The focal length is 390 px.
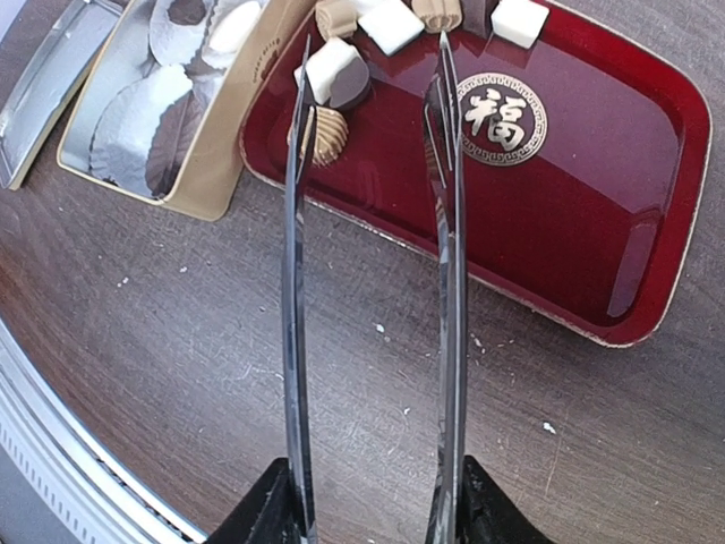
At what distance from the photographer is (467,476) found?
0.08 m

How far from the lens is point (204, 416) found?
20.4 centimetres

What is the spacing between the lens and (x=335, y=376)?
0.635 ft

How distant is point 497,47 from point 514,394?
7.53 inches

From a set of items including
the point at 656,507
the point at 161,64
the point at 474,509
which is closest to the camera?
the point at 474,509

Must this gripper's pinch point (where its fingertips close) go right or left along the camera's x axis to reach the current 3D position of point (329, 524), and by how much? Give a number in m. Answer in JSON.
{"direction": "left", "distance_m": 0.024}

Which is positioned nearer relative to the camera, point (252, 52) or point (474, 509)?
point (474, 509)

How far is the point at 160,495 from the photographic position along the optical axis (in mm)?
207

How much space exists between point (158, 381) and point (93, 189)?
0.486ft

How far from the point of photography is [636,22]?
0.18 metres

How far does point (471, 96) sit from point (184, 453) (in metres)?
0.27

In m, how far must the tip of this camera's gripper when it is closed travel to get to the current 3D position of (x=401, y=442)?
0.10

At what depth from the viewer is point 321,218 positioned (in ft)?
0.66

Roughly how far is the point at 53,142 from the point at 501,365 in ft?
1.25

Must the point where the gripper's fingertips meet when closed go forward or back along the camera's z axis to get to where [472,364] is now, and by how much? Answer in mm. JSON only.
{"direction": "forward", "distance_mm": 91}

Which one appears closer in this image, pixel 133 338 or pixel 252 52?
pixel 252 52

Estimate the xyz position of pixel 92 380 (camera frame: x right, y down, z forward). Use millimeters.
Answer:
(-200, 80, 221)

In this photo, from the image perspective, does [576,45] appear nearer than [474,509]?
No

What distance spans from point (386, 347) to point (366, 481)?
76 millimetres

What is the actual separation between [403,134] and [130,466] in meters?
0.28

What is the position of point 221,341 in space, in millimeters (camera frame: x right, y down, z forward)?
(-83, 41, 205)

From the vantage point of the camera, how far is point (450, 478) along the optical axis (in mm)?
72

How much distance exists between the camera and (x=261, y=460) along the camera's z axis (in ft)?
0.65

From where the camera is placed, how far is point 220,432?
0.663ft

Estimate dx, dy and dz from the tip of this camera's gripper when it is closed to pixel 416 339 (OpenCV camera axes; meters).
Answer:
(0.022, -0.020, 0.096)

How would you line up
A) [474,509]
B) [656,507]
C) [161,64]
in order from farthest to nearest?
[161,64] → [656,507] → [474,509]

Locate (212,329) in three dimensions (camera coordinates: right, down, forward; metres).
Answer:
(-0.089, 0.034, 0.206)
